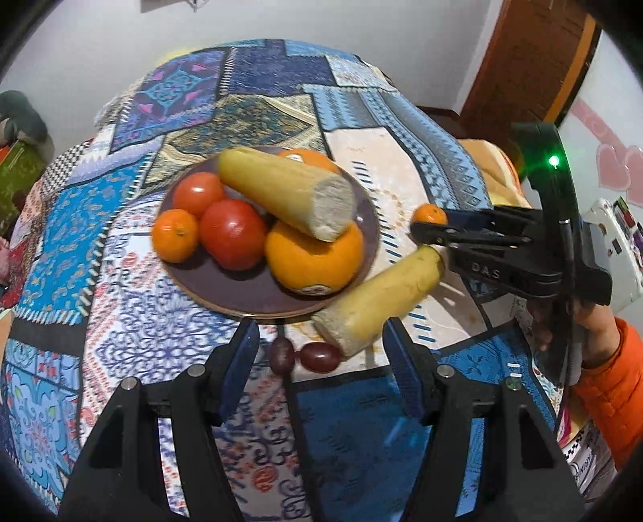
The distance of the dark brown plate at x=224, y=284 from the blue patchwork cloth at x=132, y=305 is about 8.3 centimetres.
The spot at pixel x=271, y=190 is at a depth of 12.8 centimetres.
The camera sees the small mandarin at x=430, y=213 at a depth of 20.7 centimetres.
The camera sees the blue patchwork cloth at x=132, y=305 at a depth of 14.8 centimetres.
